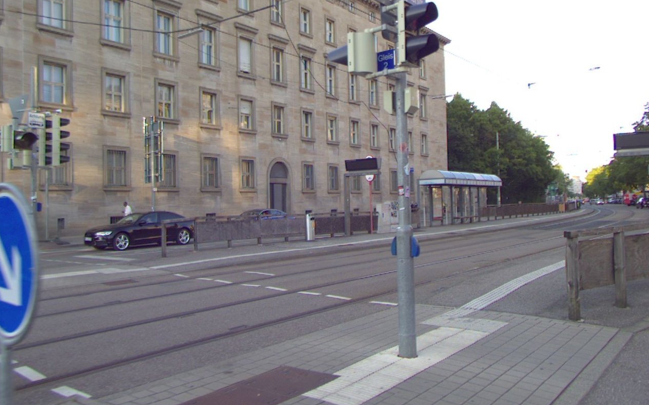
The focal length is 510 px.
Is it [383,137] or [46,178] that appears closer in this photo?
[46,178]

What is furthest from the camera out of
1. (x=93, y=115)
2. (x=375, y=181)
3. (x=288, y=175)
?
(x=375, y=181)

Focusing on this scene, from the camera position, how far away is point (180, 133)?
31.8 meters

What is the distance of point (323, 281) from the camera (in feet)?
33.4

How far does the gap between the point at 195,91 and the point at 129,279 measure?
24.1 metres

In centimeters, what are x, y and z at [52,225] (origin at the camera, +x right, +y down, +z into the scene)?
(-1214, 98, 2218)

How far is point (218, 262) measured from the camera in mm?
12725

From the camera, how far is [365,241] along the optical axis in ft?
59.3

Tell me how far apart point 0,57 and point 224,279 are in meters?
20.7

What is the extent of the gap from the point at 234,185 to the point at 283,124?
22.7 feet

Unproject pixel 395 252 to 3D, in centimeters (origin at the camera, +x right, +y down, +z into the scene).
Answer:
(67, 45, 488)

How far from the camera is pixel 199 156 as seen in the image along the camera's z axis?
108ft

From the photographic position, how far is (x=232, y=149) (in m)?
35.1

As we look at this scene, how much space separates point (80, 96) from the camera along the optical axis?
26686 mm

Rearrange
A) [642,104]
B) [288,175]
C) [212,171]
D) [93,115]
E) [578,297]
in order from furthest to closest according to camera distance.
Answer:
[642,104], [288,175], [212,171], [93,115], [578,297]

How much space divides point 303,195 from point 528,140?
50.4 meters

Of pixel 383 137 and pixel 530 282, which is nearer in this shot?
pixel 530 282

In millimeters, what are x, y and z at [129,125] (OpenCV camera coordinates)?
(-11358, -4336, 29022)

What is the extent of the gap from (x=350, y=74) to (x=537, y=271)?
22.8 ft

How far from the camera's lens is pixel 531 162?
7536 centimetres

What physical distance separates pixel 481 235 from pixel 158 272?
1466cm

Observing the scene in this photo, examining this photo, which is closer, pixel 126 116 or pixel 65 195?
pixel 65 195

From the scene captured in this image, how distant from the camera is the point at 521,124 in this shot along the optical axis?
77.2m
